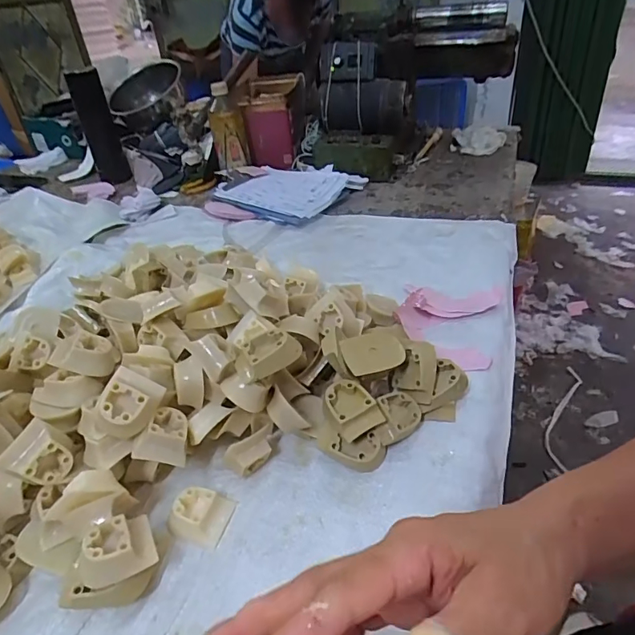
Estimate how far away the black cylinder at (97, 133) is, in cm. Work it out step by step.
Edge pixels: (79, 70), (118, 184)
Real size ≈ 25.0 cm
Apparent size = √((118 − 79)² + (184 − 70)²) = 120 px
Focal length ≈ 470 px
Distance = focal length × real size / apparent size = 470 × 25.0 / 120 = 97.9 cm
